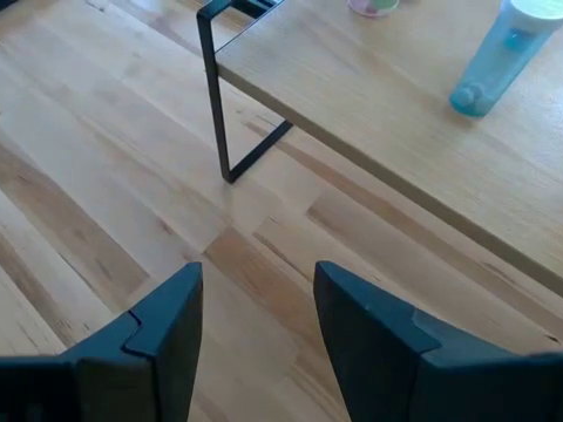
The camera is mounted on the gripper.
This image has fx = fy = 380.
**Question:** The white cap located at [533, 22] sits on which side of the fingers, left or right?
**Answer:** Right!

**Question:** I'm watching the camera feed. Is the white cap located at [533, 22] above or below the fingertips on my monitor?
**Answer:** The white cap located at [533, 22] appears above the fingertips in the image.

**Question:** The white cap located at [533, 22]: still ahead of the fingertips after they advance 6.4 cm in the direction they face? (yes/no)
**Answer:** yes

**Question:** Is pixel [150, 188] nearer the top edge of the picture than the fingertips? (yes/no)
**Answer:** Yes.

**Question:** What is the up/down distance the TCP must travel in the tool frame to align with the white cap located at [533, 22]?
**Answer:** You need 7 cm up.

